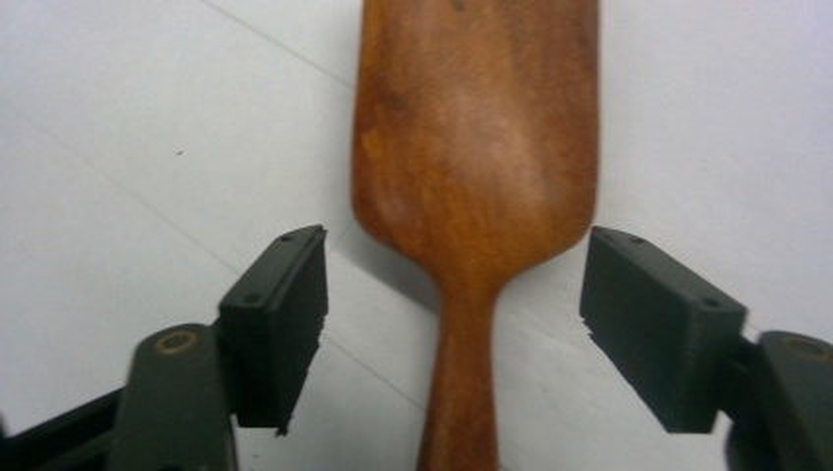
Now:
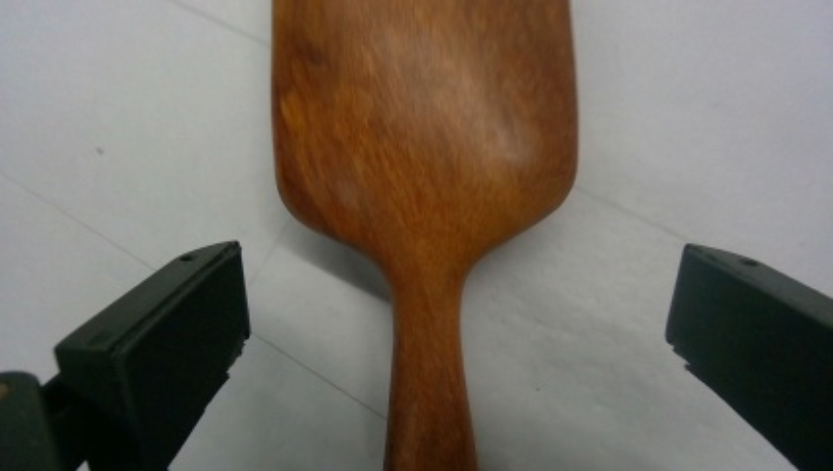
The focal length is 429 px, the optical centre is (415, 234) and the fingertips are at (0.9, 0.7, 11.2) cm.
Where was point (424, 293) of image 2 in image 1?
[468, 302]
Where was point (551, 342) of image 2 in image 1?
[558, 352]
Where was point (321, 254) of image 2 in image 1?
[371, 262]
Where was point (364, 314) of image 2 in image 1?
[405, 317]
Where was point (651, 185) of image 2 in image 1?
[649, 231]
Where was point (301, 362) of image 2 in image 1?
[347, 351]
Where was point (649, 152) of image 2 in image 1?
[649, 204]
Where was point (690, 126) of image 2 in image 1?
[682, 185]
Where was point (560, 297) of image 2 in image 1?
[569, 316]
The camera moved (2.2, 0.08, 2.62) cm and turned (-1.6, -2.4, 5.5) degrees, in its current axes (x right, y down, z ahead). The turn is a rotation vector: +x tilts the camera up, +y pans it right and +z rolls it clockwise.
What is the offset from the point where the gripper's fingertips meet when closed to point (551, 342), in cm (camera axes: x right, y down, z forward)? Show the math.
In image 1: (558, 352)
Lens distortion: small
Without the rotation = (558, 352) rotated by (1.6, 2.4, -5.5) degrees = (587, 326)
Disparity in x = 587 - 551 = 36 px
Pixels from centre = 587 - 415 = 172 px
Depth = (focal length × move right - pixels from centre × move ahead) / disparity = (429 × 2.2 - 172 × 2.62) / 36 = (943.8 - 450.64) / 36 = 493.16 / 36 = 13.7 cm
Right of the camera = (x - centre x) × depth / focal length = (551 - 415) × 13.7 / 429 = 4.3 cm
Down from the camera = (y - centre y) × depth / focal length = (342 - 234) × 13.7 / 429 = 3.4 cm
Offset = (right, down, depth) - fingertips = (4.3, 3.4, 13.7) - (0.9, 0.7, 11.2) = (3.4, 2.7, 2.5) cm
Between the fingers? no
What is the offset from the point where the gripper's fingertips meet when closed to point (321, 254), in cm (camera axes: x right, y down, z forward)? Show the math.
In image 1: (371, 262)
Lens distortion: small
Without the rotation = (371, 262) rotated by (1.6, 2.4, -5.5) degrees = (391, 253)
Disparity in x = 391 - 321 = 70 px
Pixels from centre = 391 - 415 = -24 px
Depth = (focal length × move right - pixels from centre × move ahead) / disparity = (429 × 2.2 - (-24) × 2.62) / 70 = (943.8 - (-62.88)) / 70 = 1006.68 / 70 = 14.4 cm
Right of the camera = (x - centre x) × depth / focal length = (321 - 415) × 14.4 / 429 = -3.2 cm
Down from the camera = (y - centre y) × depth / focal length = (254 - 234) × 14.4 / 429 = 0.7 cm
Offset = (right, down, depth) - fingertips = (-3.2, 0.7, 14.4) - (0.9, 0.7, 11.2) = (-4.1, 0.0, 3.2) cm
Between the fingers? no
